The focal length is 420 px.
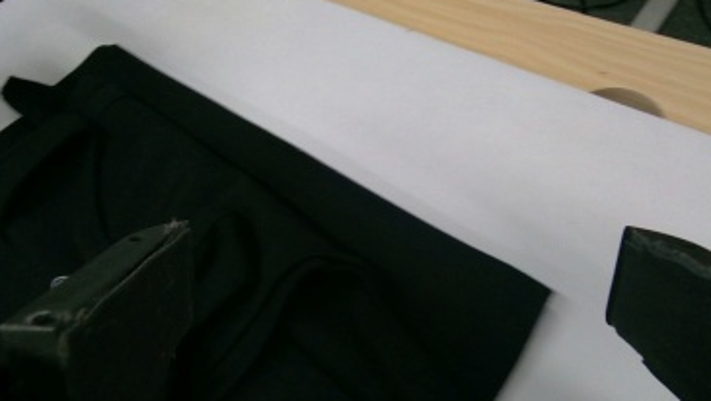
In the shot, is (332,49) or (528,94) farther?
(332,49)

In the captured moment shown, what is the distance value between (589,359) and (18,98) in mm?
413

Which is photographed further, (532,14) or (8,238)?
(532,14)

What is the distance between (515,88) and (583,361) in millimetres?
162

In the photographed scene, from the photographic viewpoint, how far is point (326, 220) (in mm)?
228

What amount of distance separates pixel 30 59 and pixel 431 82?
1.151 feet

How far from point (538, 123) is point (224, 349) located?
20.8cm

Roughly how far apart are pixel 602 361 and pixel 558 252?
51 mm

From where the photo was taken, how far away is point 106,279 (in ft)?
0.21

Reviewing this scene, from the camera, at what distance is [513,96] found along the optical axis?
25.9 cm

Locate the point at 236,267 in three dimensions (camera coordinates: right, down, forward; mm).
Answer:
(-58, 33, 206)

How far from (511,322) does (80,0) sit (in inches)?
18.76

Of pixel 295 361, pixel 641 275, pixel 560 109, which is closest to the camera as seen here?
pixel 641 275

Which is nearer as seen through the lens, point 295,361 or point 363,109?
point 295,361

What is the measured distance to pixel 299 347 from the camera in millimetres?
194

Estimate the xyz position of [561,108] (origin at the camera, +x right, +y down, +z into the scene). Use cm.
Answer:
(12.1, -5.4, 24.8)

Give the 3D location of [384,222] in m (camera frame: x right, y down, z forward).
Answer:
(0.015, 0.012, 0.221)

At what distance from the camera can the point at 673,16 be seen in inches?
46.57

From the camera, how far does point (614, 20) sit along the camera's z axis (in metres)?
1.25

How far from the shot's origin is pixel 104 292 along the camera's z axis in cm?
6.0

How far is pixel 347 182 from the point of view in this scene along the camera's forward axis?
0.24m

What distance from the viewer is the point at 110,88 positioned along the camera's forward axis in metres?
0.31

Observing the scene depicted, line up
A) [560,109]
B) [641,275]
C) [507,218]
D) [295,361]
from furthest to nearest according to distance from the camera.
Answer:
[560,109] → [507,218] → [295,361] → [641,275]
